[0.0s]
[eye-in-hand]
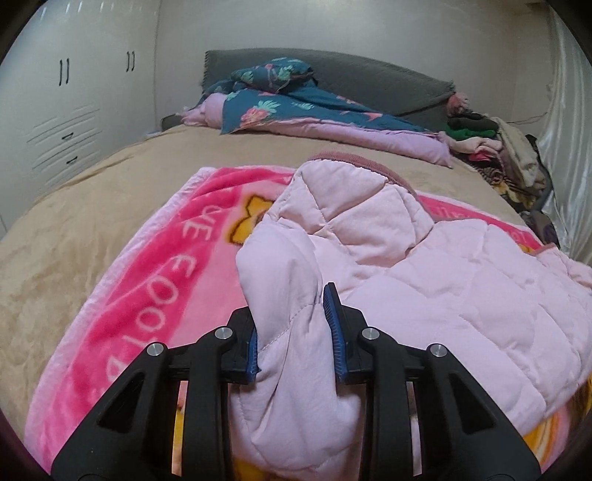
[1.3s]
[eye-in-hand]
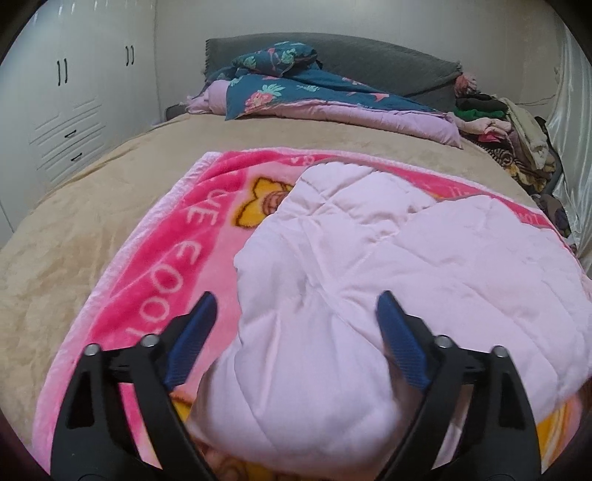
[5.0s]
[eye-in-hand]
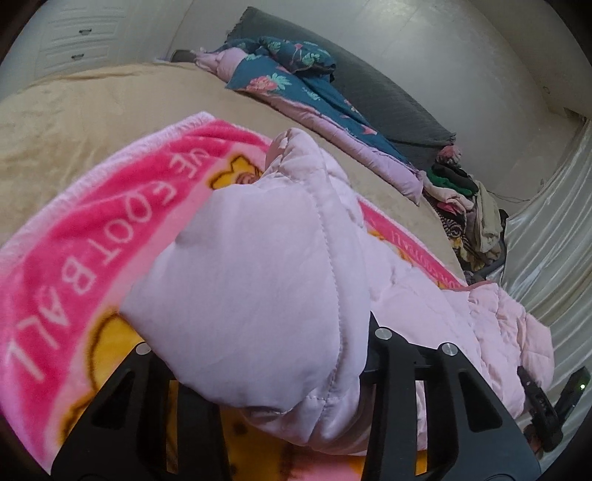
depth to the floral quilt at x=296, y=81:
1.008 metres
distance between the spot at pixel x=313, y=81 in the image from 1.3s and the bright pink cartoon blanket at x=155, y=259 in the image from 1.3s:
1.195 metres
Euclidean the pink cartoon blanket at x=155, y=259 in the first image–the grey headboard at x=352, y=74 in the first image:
1.870 metres
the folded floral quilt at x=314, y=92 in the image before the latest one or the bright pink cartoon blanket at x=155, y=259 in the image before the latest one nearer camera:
the bright pink cartoon blanket
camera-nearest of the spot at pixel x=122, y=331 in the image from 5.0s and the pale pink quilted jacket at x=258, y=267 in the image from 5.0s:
the pale pink quilted jacket at x=258, y=267 in the image from 5.0s
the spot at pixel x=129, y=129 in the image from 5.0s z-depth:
0.340 metres
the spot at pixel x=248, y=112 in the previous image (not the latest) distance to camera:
0.981 metres
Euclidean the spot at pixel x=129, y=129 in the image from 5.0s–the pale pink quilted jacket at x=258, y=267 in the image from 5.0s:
0.488 metres
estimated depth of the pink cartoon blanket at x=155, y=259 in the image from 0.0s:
0.275 metres
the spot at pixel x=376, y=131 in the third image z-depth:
1.186 metres
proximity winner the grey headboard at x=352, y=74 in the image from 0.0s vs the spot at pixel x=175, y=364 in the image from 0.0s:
the spot at pixel x=175, y=364 in the image from 0.0s
